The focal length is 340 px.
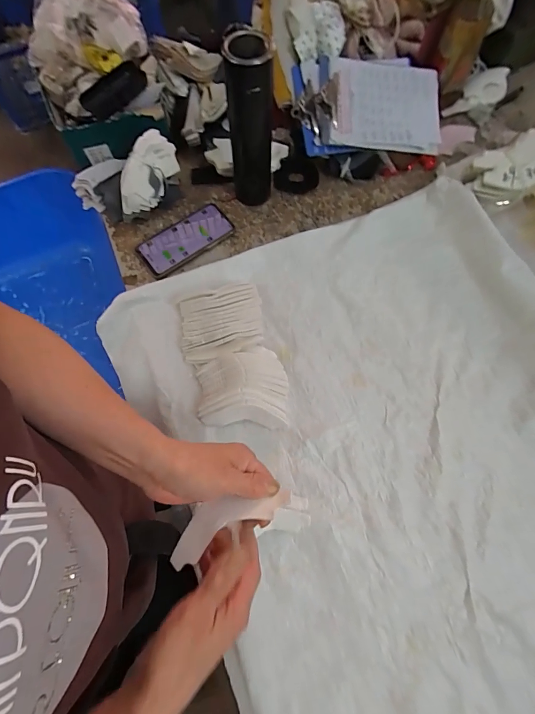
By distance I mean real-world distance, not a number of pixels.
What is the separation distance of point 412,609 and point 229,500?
296 mm

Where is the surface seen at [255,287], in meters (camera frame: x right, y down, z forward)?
(-0.019, -0.109, 0.528)

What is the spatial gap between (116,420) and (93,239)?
0.72 meters

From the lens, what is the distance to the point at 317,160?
0.62 m

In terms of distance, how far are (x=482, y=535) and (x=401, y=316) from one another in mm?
320

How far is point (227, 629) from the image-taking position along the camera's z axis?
24.7cm

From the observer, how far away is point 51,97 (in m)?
0.58

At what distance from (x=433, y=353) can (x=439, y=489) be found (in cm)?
19.5

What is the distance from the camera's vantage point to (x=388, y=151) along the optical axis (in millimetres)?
614

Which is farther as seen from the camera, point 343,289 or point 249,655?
point 343,289

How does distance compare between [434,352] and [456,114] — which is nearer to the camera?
[434,352]

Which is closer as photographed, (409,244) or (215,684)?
(409,244)

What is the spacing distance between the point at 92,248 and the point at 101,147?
31.7 cm

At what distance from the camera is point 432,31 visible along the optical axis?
23.30 inches

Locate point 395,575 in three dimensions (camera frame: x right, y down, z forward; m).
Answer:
(0.161, 0.273, 0.421)

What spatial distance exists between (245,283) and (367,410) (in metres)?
0.27

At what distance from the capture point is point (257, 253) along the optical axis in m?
0.55

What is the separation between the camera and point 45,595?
0.18m

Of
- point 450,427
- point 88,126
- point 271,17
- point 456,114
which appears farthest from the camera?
point 456,114

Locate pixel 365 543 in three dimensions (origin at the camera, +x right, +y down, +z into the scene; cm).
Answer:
(12.6, 24.1, 43.5)

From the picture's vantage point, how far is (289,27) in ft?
1.85

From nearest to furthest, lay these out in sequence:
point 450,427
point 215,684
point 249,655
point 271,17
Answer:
point 249,655
point 450,427
point 271,17
point 215,684

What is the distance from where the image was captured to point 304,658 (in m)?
0.39
